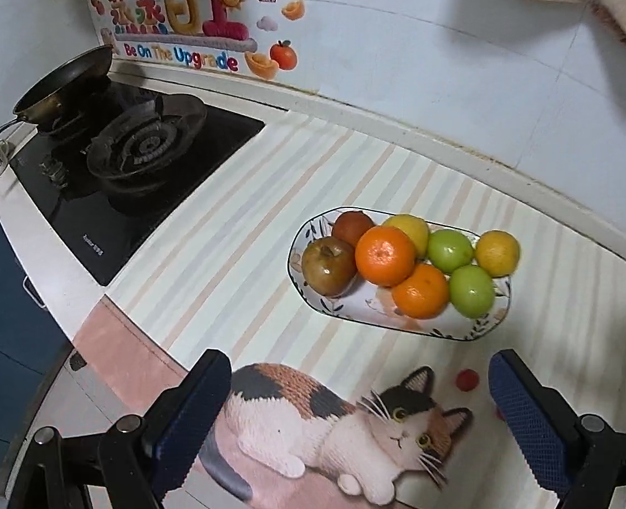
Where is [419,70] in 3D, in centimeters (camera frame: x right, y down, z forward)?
(14.8, -27.3, 43.1)

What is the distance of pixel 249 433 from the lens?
32.7 cm

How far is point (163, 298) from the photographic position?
42.0 cm

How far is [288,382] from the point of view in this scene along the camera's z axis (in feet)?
1.168

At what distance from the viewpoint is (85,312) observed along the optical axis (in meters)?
0.412

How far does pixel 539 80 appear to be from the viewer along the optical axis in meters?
0.328

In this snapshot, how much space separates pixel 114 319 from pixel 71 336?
0.278ft

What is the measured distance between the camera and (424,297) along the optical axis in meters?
0.345

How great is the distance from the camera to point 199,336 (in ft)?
1.281

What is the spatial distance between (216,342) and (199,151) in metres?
0.350

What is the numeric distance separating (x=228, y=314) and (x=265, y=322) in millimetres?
48

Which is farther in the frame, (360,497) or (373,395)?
(373,395)

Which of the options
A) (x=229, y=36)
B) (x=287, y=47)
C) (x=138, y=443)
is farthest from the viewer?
(x=229, y=36)

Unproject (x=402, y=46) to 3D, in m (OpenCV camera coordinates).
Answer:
(0.120, -0.302, 0.415)

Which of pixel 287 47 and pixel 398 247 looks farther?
pixel 287 47

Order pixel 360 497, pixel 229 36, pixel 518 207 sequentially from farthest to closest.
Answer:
1. pixel 229 36
2. pixel 518 207
3. pixel 360 497

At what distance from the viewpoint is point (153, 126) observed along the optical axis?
23.28 inches

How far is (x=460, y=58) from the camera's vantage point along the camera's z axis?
0.378m

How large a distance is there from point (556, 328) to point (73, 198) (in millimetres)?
832

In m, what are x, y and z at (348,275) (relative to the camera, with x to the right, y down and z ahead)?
(0.038, 0.022, 0.364)

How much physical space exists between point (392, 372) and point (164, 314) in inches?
11.46

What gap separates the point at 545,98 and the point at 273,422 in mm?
525

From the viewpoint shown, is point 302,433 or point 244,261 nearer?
point 302,433
